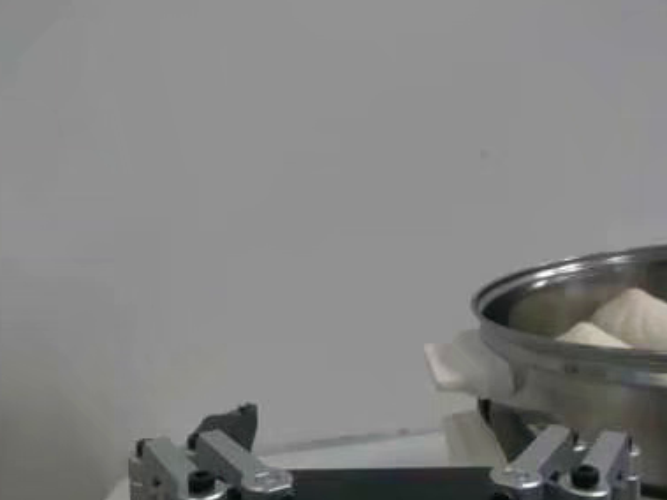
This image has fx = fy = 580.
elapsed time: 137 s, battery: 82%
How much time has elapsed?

137 seconds

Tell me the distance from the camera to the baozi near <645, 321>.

42.0 cm.

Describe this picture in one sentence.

A shiny metal pot with pale, dome-shaped food inside sits at the right in front of a plain grey wall, with parts of a metal gripper along the bottom edge.

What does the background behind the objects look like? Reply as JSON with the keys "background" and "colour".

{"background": "plain wall", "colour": "grey"}

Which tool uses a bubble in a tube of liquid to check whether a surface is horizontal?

A spirit level

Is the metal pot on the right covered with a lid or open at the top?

Open at the top

